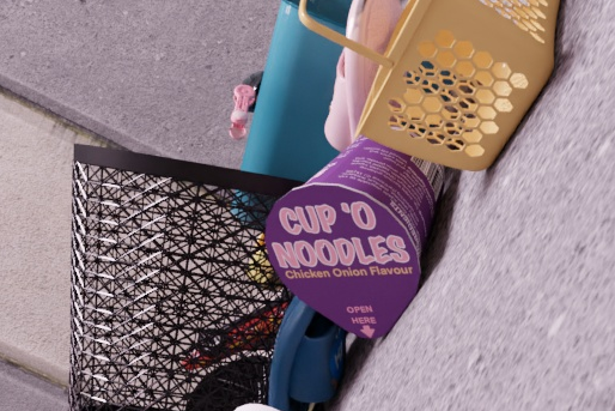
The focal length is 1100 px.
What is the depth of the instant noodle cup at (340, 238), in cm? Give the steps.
Edge pixels: (420, 160), (318, 313)
Actual size: about 14.1 cm
Apparent size = sqrt((420 - 318)^2 + (313 - 160)^2) = 184 px
Distance from the camera = focal length * actual size / apparent size = 1100 * 14.1 / 184 = 84.3 cm
